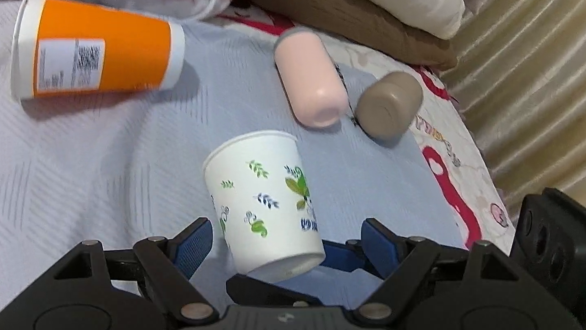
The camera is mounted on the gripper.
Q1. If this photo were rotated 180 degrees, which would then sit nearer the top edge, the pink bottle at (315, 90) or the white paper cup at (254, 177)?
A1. the white paper cup

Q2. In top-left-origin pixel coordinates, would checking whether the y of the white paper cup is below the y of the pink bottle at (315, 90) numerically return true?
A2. no

